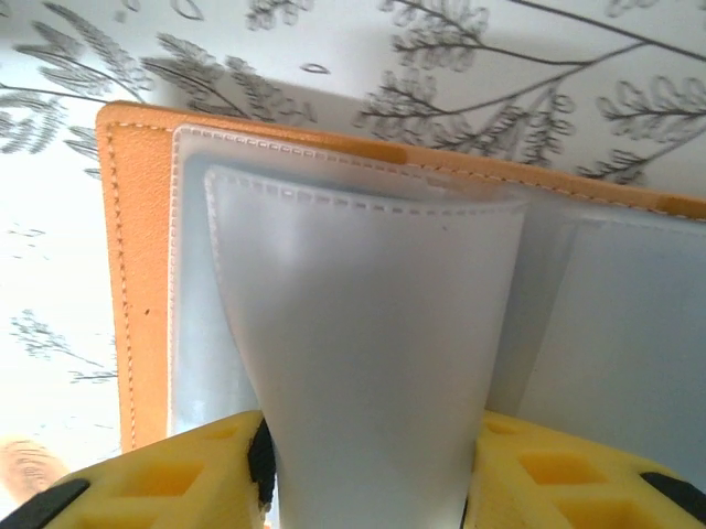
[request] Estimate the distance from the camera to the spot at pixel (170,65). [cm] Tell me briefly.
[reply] Roughly 8.9 cm.
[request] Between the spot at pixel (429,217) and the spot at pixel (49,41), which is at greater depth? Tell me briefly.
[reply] The spot at pixel (49,41) is deeper.
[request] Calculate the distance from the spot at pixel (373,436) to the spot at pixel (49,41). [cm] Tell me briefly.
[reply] About 10.8 cm, straight-line.
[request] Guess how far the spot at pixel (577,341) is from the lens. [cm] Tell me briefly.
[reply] Approximately 8.0 cm.
